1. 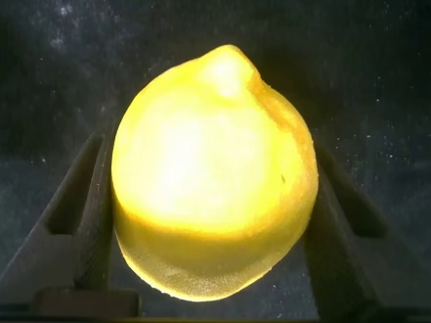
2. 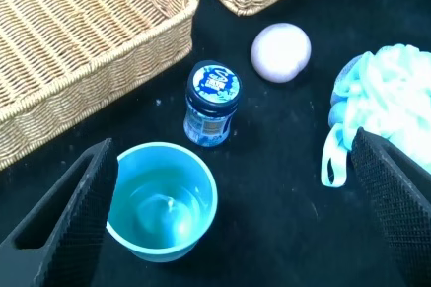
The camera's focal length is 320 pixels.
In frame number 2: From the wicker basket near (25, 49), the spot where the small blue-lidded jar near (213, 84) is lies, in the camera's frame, 20.9 cm to the right, 5.7 cm down and 7.8 cm back.
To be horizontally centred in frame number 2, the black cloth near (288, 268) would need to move left.
